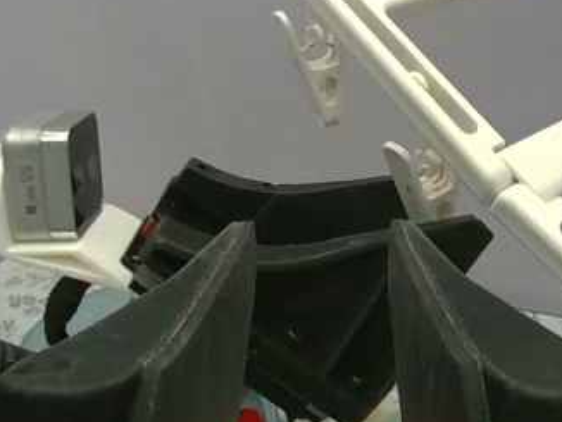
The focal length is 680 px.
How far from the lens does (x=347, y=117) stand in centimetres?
75.9

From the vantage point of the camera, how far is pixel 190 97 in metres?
0.84

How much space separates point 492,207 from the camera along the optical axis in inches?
8.41

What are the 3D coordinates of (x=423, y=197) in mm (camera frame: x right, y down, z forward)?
(58, -6, 275)

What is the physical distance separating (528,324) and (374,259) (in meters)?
0.15

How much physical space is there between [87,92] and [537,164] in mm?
790

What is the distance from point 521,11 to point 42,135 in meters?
0.49

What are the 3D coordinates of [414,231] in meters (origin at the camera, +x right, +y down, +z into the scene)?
(0.026, 0.004, 0.131)

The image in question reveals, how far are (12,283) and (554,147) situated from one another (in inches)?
35.73

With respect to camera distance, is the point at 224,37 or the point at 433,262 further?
the point at 224,37

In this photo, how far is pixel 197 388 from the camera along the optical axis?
0.285 feet

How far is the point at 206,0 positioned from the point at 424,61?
55.5cm

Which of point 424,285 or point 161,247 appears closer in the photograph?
point 424,285

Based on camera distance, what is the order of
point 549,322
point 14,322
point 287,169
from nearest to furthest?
point 549,322, point 287,169, point 14,322

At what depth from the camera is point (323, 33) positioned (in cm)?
26.6

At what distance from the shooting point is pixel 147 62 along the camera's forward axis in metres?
0.83

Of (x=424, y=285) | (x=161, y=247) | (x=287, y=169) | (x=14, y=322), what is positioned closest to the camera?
(x=424, y=285)

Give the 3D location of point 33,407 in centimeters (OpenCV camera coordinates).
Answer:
(-1.6, 1.3, 4.6)

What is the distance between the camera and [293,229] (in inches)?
12.20

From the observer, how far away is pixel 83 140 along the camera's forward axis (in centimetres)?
26.3

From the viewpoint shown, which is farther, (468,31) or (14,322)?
(14,322)

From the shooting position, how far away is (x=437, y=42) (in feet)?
2.13

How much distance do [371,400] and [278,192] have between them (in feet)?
0.34
